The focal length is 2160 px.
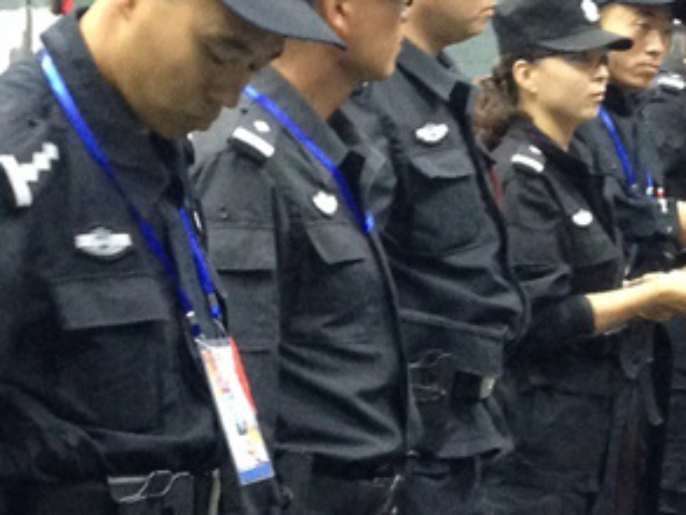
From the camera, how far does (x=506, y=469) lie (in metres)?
4.25

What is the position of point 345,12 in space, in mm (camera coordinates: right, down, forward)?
(3, -361, 3219)

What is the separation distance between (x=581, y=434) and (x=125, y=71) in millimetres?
2223

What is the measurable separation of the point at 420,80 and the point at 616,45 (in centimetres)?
76

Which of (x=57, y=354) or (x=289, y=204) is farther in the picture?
(x=289, y=204)

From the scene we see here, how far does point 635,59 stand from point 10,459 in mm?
2864

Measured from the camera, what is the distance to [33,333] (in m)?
2.18

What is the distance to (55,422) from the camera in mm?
2175

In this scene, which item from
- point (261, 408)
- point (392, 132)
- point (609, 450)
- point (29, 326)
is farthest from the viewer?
point (609, 450)

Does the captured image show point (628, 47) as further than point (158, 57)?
Yes

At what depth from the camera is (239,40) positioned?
223cm

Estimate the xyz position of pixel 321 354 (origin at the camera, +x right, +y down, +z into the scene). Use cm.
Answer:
(-3, 14, 313)

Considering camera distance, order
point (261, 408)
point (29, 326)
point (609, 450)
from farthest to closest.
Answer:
point (609, 450) > point (261, 408) > point (29, 326)

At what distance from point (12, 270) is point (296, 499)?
3.44ft

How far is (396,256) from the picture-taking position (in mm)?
3642

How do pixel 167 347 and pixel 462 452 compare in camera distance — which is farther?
pixel 462 452

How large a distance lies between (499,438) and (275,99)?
0.84m

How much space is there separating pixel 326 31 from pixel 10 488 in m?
0.57

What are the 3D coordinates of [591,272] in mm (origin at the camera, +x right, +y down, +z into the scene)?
(501, 31, 4379)

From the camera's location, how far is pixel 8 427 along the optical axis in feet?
7.14

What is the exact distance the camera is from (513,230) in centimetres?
431

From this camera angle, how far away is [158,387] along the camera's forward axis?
2232mm

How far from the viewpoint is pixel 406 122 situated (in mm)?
3617
